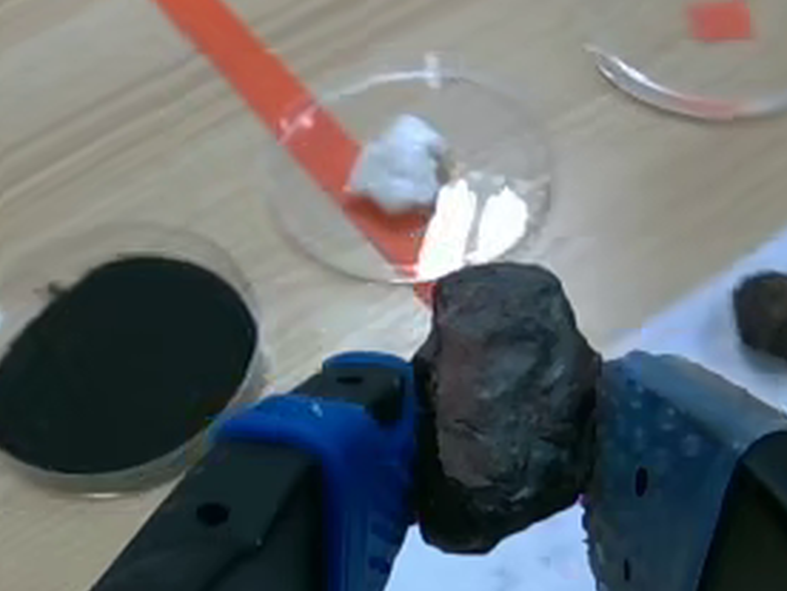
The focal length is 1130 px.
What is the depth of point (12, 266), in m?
0.352
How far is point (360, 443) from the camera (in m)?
0.120
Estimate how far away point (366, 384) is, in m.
0.133
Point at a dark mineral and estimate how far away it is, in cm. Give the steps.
Position in the image: (511, 372)
Edges: (505, 263), (510, 532)
Span in the image = sqrt((510 - 505)^2 + (532 - 263)^2) = 269 px
Physical span ≈ 3.1 cm
Distance = focal length * physical span / span in the image = 1130 * 3.1 / 269 = 13.0 cm
